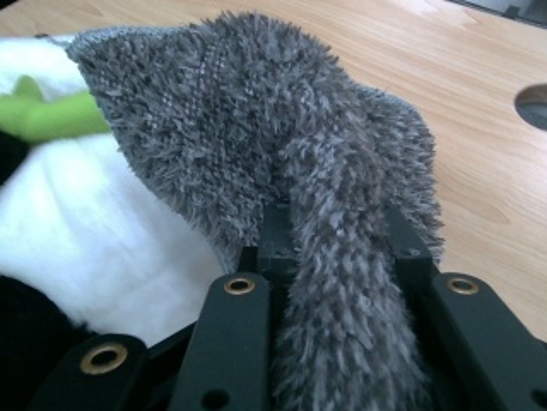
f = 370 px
Measured from the camera, the surface at <62, 131> is 5.8 inches away.
Relative to the camera, the surface at <453, 48> sits at a depth of 11.7 inches.
The distance from the camera to the surface at <544, 93> exceeds that to the surface at <264, 357> by 8.3 inches.
Looking through the camera, the surface at <40, 189> is about 5.6 inches away.
